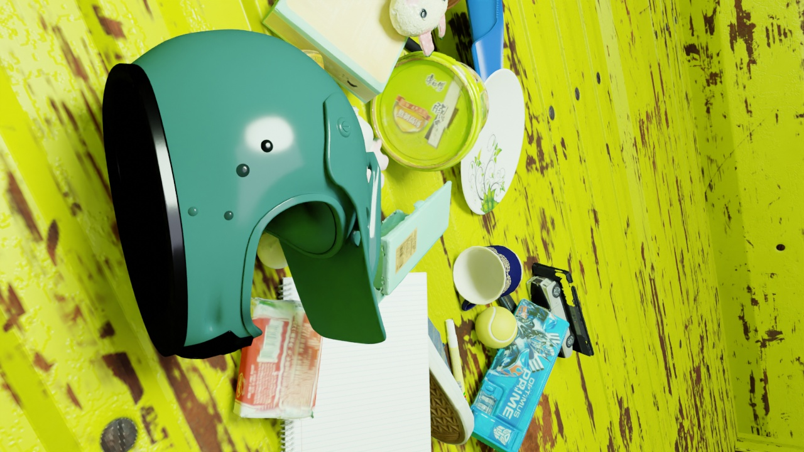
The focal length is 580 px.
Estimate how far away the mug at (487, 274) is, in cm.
88.5
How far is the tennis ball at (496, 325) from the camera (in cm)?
90.0
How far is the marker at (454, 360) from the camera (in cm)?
85.2
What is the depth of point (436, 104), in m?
0.69
